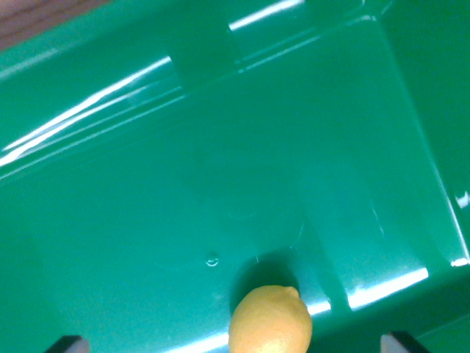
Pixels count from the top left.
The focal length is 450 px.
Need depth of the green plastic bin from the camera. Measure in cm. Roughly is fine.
32cm

